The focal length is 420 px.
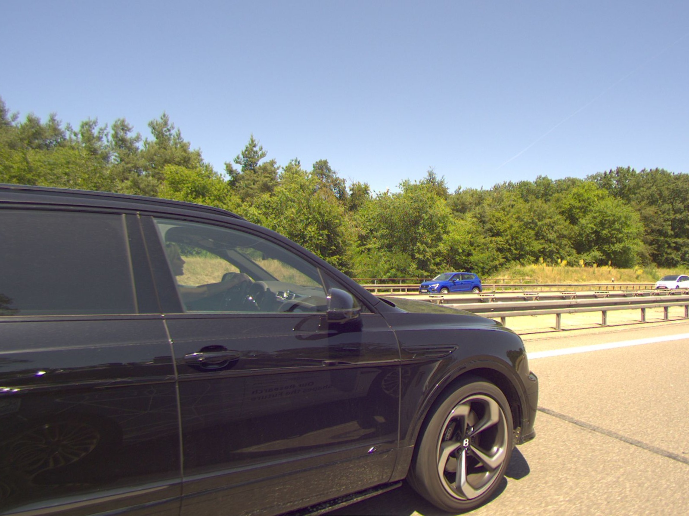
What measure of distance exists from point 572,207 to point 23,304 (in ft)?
269

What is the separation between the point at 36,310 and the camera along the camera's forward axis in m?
2.25

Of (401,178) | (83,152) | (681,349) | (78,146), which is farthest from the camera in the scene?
(401,178)

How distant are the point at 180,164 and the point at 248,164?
34.5ft

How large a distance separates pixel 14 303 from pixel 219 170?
1633 inches

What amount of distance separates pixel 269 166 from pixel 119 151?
14.6m

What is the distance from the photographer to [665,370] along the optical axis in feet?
19.8

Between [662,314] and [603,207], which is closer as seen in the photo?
[662,314]

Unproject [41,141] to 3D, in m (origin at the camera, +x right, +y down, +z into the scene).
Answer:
(-28.41, -10.51, 40.72)

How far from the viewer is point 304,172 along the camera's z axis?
1676 inches

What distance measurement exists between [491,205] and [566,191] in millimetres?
19651

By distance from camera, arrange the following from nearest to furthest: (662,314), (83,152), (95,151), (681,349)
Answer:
(681,349) → (662,314) → (83,152) → (95,151)

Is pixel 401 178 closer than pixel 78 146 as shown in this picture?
No

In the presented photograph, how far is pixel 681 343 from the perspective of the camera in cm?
803

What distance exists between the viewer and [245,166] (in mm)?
49194

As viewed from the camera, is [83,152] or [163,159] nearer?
[83,152]

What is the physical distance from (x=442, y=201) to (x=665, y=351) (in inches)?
2388

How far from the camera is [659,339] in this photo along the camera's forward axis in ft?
28.2

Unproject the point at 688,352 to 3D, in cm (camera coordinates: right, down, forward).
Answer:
(604, 159, 727)

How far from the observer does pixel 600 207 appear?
66949mm

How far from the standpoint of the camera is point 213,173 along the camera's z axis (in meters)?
42.6

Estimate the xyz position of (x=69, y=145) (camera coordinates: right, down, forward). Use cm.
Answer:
(-2621, -1030, 4123)

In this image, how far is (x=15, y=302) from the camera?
100 inches
